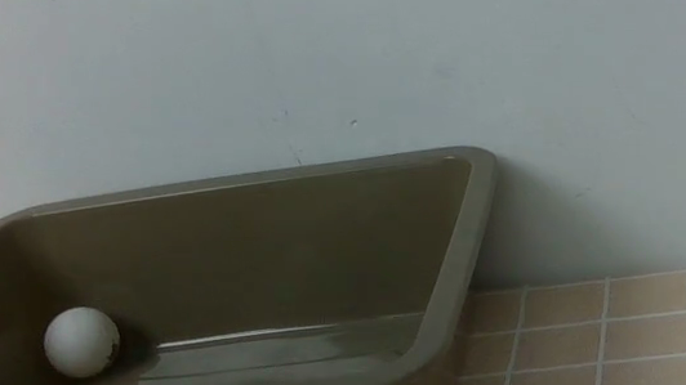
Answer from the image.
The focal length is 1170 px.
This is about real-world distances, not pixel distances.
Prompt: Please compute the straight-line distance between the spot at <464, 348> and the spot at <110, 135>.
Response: 24.0 centimeters

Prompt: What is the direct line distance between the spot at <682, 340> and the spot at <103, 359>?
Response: 32.8 centimeters

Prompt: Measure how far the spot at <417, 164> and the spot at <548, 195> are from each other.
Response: 7.6 centimeters

